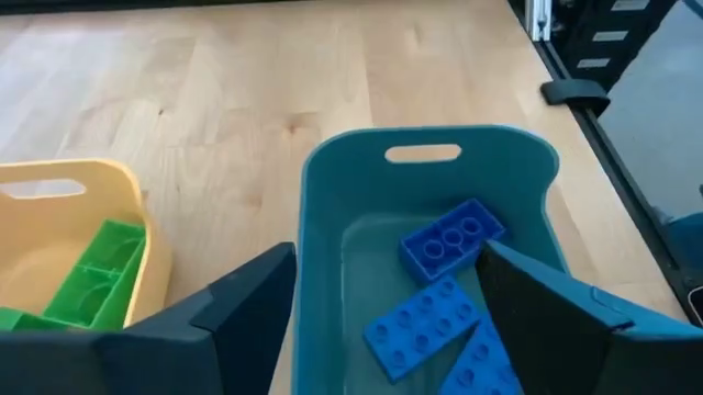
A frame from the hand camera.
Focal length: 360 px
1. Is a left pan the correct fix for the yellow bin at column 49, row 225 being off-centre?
Yes.
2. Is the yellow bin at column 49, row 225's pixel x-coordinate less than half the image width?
Yes.
